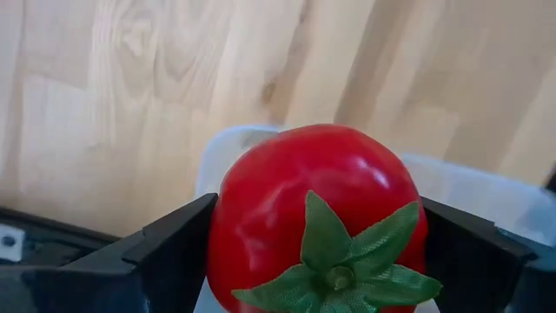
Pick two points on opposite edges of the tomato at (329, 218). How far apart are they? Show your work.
Real size ≈ 6.1 cm
Edges: (213, 218), (426, 218)
Apparent size = 426 − 213 = 213 px
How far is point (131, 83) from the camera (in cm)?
21.1
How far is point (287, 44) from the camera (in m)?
0.202
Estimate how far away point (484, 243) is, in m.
0.065
